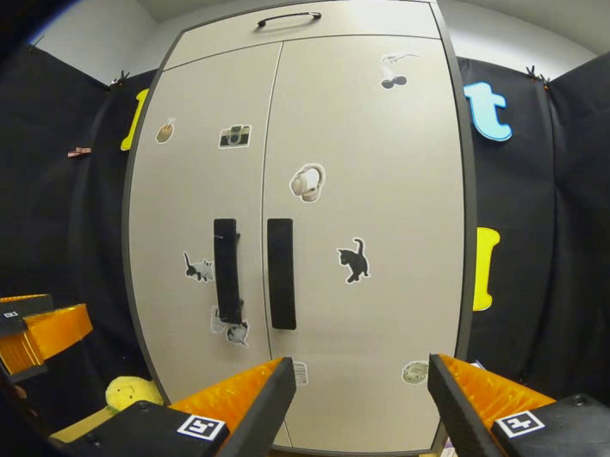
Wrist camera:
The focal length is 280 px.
i need the depth for point (206,256)
No need to be exact.
roughly 346 millimeters

Who's farther from the camera here, point (390,241) or point (146,181)?
point (146,181)

For this image, determine the depth of point (444,106). No need to be exact.
roughly 273 millimeters

In this picture, how far from the camera is point (568,287)? No need to be exact.
roughly 534 millimeters

If you stretched a string from point (183,229) straight to point (146,181), how long would it be? No need to be exact.
roughly 127 millimeters

